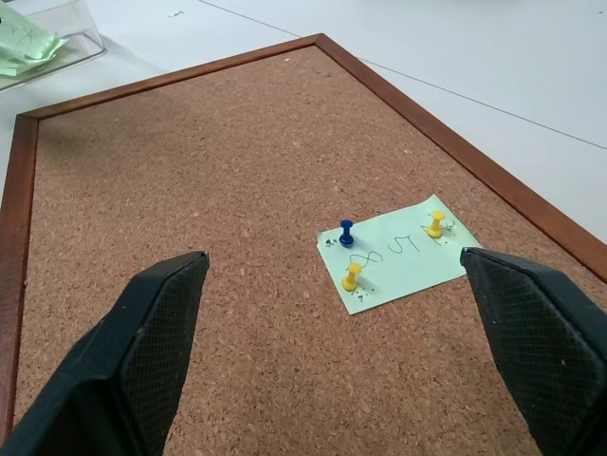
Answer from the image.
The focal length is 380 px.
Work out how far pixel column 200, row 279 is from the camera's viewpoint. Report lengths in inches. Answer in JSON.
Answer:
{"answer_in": 3.9}
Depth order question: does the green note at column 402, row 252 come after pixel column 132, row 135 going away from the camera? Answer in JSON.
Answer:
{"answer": false}
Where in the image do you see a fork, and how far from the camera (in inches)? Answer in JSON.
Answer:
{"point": null, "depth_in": null}
